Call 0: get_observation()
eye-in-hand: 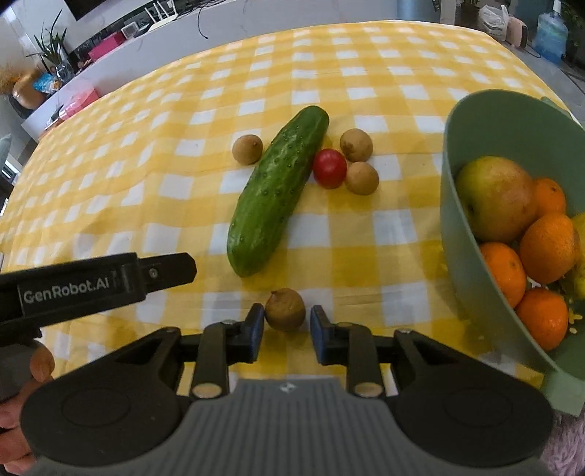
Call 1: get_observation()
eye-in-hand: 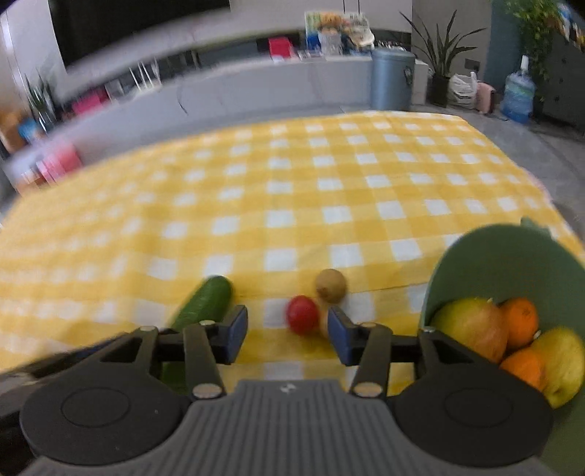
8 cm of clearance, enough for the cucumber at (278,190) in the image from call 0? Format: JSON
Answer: {"answer": true}
